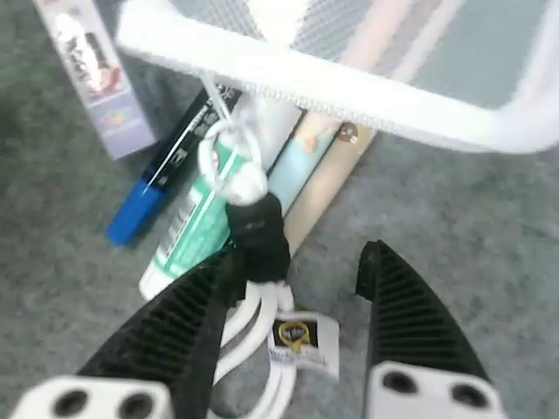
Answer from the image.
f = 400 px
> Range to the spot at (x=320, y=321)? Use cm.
13.9 centimeters
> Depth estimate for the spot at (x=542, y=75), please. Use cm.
12.7 centimeters
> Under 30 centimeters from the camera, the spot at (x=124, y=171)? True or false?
true
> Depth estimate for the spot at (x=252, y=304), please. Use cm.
14.4 centimeters
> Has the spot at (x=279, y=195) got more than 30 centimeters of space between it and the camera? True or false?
false
